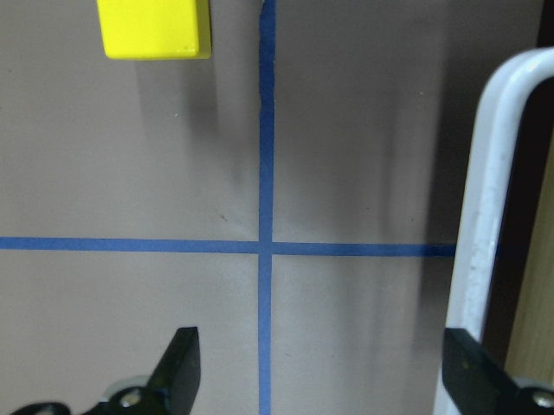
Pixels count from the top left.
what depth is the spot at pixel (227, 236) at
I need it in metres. around 0.292 m
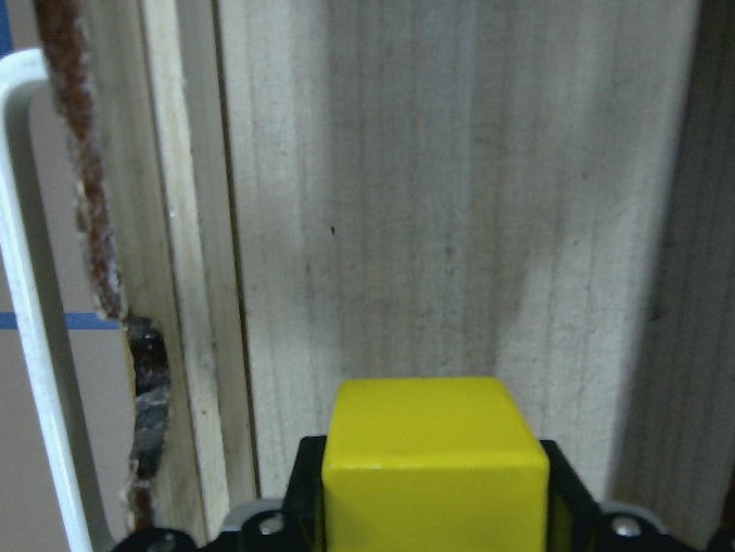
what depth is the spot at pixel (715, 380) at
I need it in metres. around 0.211 m
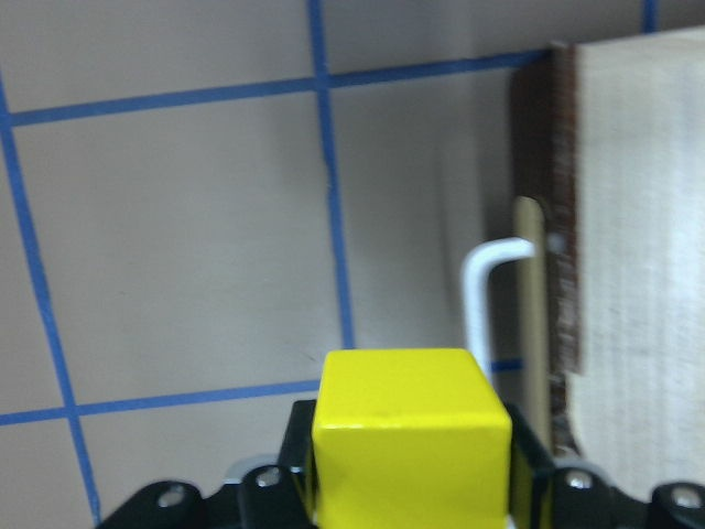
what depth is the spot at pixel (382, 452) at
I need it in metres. around 0.127 m
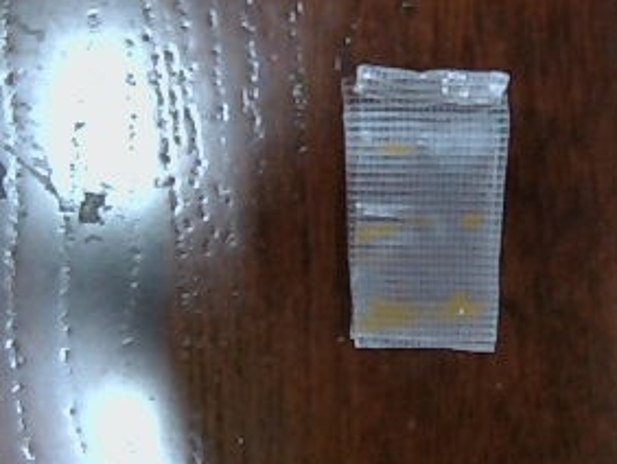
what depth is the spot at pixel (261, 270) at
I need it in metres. around 0.216 m
